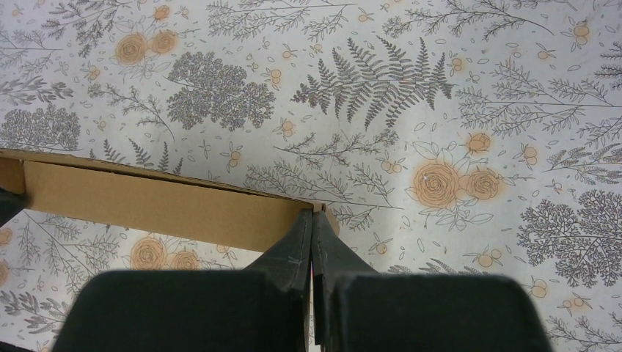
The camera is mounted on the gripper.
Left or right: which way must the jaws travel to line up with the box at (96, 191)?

left

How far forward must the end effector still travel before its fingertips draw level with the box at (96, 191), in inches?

1.3in

